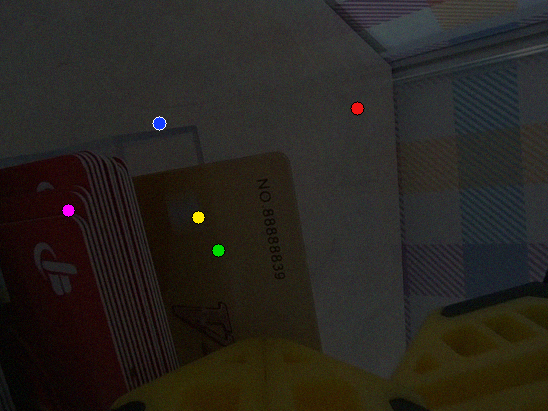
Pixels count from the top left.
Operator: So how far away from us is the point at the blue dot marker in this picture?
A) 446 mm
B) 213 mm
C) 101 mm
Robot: B) 213 mm
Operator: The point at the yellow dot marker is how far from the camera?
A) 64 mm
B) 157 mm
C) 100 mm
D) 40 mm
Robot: C) 100 mm
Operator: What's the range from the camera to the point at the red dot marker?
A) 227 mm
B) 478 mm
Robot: B) 478 mm
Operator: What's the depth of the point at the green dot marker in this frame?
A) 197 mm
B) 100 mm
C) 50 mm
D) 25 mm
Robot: B) 100 mm
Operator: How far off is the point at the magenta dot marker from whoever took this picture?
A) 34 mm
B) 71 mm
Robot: B) 71 mm
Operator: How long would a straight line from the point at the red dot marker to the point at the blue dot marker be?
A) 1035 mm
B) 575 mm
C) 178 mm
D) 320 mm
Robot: D) 320 mm
